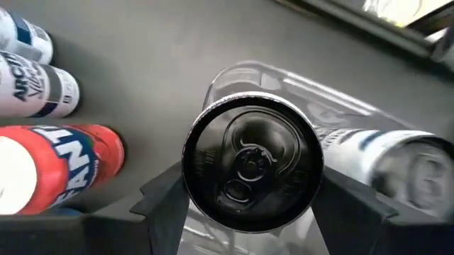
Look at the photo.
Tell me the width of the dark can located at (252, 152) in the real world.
I'd put it at 5.6 centimeters.
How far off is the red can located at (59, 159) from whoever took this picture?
It's about 16.2 centimeters away.
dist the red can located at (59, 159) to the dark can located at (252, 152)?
Approximately 14.8 centimeters.
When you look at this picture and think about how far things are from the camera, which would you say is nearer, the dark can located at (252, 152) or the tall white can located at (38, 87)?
The dark can, it seems.
